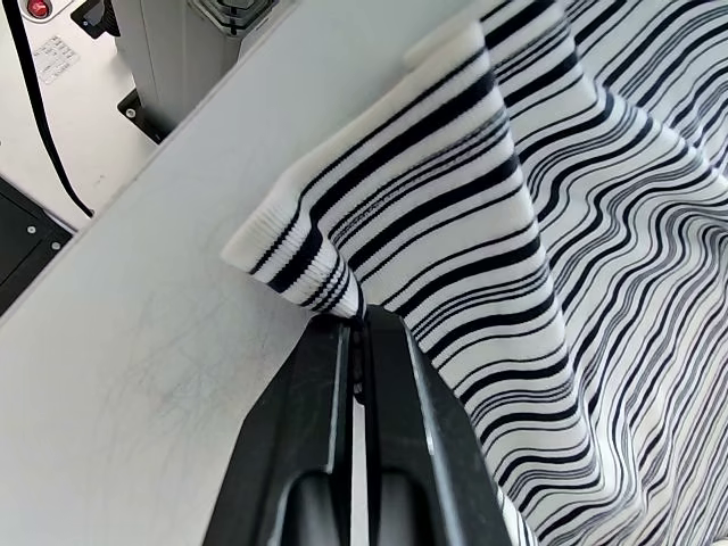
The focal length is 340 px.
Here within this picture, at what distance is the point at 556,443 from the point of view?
115 mm

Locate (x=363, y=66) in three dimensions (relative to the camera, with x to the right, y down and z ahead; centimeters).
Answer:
(0.0, -5.4, 8.3)

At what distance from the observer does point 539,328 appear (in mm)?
102

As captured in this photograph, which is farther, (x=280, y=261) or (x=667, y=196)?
(x=667, y=196)

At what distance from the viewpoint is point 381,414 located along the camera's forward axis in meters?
0.060

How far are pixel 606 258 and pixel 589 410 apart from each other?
0.187ft

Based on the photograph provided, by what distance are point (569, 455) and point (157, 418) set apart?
129 mm

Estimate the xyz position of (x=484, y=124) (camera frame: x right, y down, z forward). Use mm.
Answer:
(29, -40, 82)

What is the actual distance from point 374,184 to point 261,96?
0.033 metres

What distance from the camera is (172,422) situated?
0.094 metres

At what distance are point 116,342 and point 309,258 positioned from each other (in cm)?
5.5

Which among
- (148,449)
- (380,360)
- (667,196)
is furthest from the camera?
(667,196)

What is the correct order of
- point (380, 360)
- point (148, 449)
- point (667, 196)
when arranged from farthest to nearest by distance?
point (667, 196)
point (148, 449)
point (380, 360)

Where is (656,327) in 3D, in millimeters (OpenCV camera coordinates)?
(123, 15, 144)

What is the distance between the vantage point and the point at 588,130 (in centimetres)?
10.5

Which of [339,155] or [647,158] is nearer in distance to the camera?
[339,155]

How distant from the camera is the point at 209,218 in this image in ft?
0.277

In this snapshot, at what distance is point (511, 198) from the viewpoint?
3.47 inches

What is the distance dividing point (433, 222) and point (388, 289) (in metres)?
0.022

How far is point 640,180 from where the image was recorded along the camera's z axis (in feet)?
0.404

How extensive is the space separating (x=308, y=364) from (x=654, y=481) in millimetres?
175

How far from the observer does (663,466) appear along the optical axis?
0.153 meters
